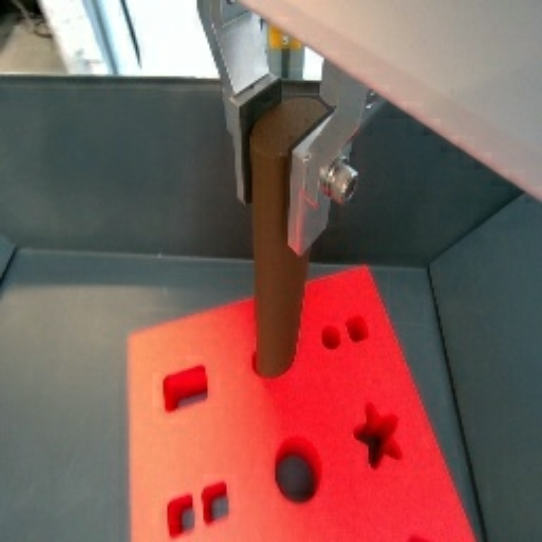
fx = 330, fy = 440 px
Please tell me the depth of the spot at <312, 511> as seen from the camera.
Options: 23.2 cm | 15.8 cm | 10.7 cm | 7.3 cm
Answer: 23.2 cm
Please tell me the depth of the spot at <267, 183> as seen from the camera.
Options: 13.4 cm | 6.9 cm | 50.2 cm | 26.0 cm
Answer: 13.4 cm
Please tell me the depth of the spot at <441, 358> as seen from the camera.
Options: 21.8 cm | 33.6 cm
Answer: 33.6 cm
Please tell me the depth of the spot at <60, 384> as seen from the camera.
Options: 68.7 cm | 32.3 cm
Answer: 32.3 cm
Please tell me the depth of the spot at <524, 413> as seen from the camera.
Options: 52.5 cm | 102.3 cm | 26.9 cm
Answer: 26.9 cm
Please tell me the depth of the spot at <435, 147> as seen from the camera.
Options: 57.4 cm | 30.3 cm
Answer: 30.3 cm
What's the as-the-crow-flies distance from the spot at <267, 183> to the spot at <441, 358>?
Options: 43.7 cm | 28.6 cm
Answer: 28.6 cm
